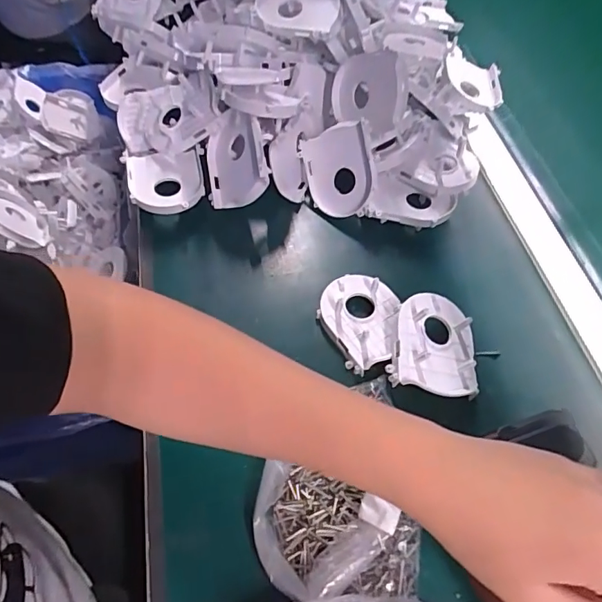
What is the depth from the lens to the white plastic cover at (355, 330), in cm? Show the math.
Opposite edges: (360, 274), (360, 375)
Physical size parallel to the image plane ≈ 8.0 cm
Size in the image = 375 - 274 = 101 px
Focal length ≈ 480 px
Depth = focal length · physical size / size in the image = 480 · 8.0 / 101 = 38.0 cm
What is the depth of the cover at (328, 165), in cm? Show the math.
Opposite edges: (329, 127), (352, 216)
Physical size parallel to the image plane ≈ 8.4 cm
Size in the image = √((352 - 329)² + (216 - 127)²) = 92 px
Depth = focal length · physical size / size in the image = 480 · 8.4 / 92 = 43.8 cm
